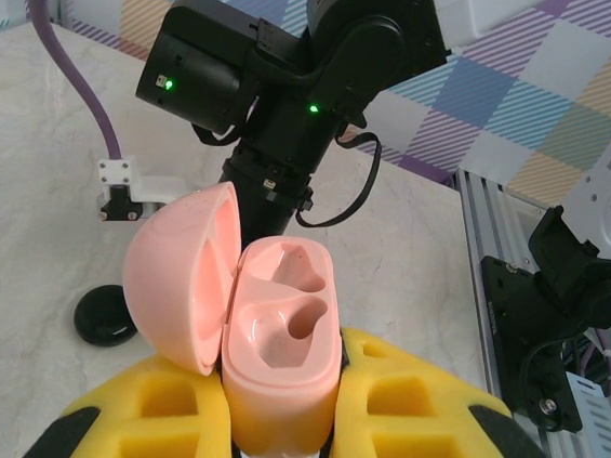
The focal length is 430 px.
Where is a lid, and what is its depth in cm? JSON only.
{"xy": [183, 254], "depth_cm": 6.6}
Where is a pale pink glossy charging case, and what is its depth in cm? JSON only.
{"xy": [277, 336], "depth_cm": 7.6}
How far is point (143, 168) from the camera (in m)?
0.472
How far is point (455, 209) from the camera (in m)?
0.606
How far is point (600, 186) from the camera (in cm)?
33.4
